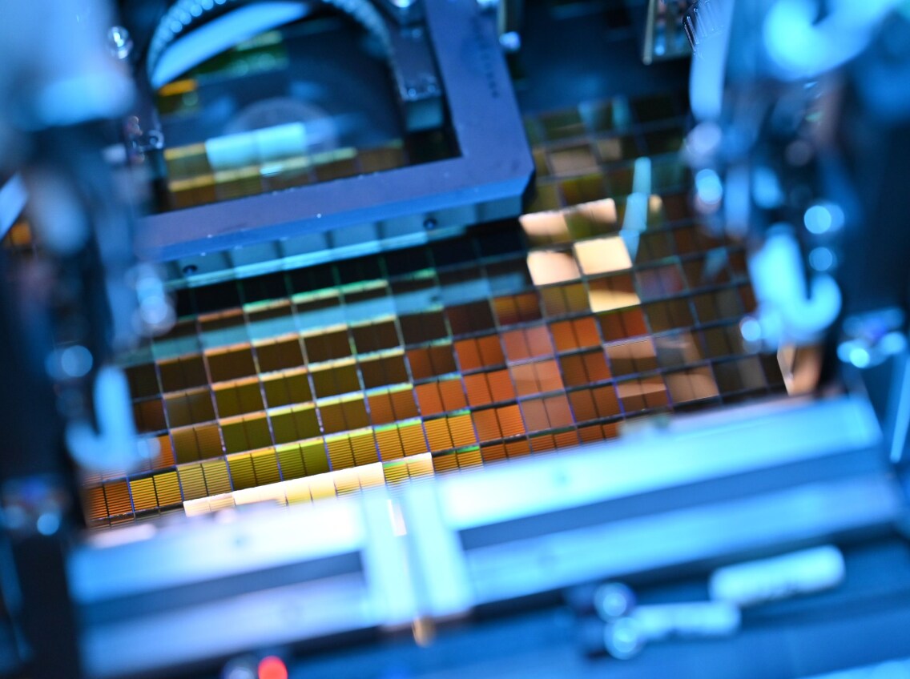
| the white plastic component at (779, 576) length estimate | 2.5 cm |
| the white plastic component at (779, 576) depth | 27.0 cm |
